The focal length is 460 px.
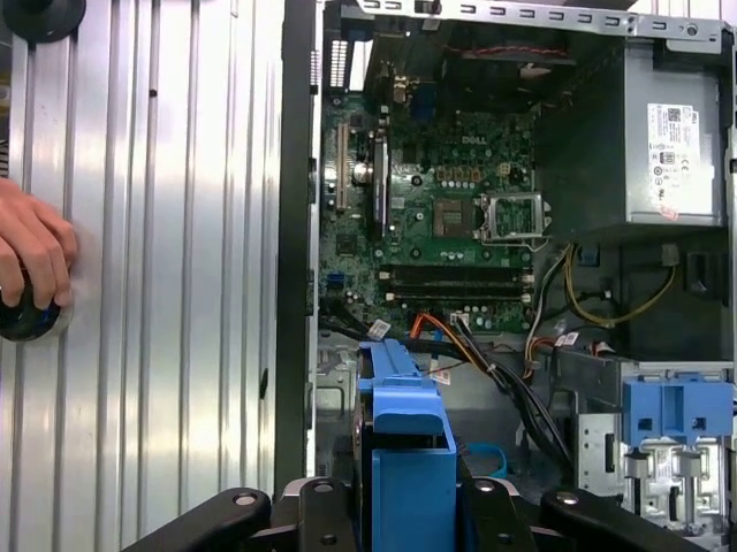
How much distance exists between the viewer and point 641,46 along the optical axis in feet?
1.141

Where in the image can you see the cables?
[501, 361]

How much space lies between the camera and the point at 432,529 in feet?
0.375

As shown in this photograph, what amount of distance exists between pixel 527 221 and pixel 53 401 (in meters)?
0.515

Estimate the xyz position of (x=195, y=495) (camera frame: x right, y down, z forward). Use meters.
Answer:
(-0.173, 0.215, 0.457)

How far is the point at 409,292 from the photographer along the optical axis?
45.8cm

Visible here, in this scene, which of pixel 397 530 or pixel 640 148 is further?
pixel 640 148

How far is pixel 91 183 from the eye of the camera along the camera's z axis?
460 millimetres

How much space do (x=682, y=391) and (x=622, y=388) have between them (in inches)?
1.63

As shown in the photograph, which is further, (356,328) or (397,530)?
(356,328)

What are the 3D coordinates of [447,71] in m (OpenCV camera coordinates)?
(0.066, -0.172, 0.369)

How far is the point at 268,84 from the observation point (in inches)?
18.92

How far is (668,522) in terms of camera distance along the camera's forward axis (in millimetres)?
338

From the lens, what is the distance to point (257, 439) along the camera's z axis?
46.5 centimetres

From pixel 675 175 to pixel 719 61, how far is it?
0.094 metres

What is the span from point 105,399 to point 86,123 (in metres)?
0.282

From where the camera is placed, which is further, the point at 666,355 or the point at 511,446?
the point at 511,446

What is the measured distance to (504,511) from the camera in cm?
10.3
